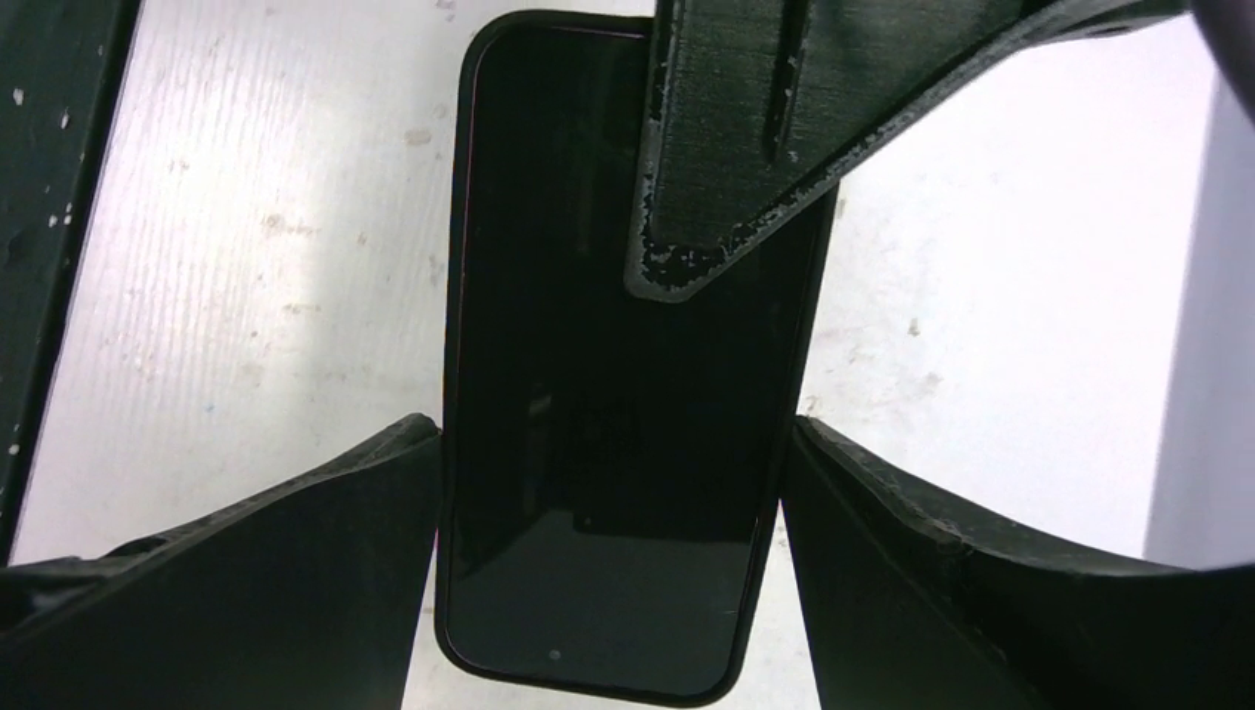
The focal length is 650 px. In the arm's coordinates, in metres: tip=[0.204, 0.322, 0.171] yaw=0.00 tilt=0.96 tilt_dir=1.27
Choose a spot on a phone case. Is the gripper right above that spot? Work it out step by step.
Phone case: at (607, 488)
Where the gripper would land: (609, 432)
Offset right in the image ≈ -0.004 m
Offset up in the image ≈ -0.011 m
Image right, in the arm's axes = (cos(yaw), sin(yaw)) = (cos(0.00), sin(0.00)) = (1.000, 0.000)
Image up, in the arm's axes = (-sin(yaw), cos(yaw)) = (0.000, 1.000)
Move = offset right × image right + offset up × image up = -0.004 × (1.000, 0.000) + (-0.011) × (0.000, 1.000) = (-0.004, -0.011) m
Target = tip + move = (0.204, 0.322) + (-0.004, -0.011) = (0.200, 0.311) m
Length of the move = √((-0.004)² + (-0.011)²) = 0.012 m
Lined up (within 0.02 m)? 0.012 < 0.02, so yes
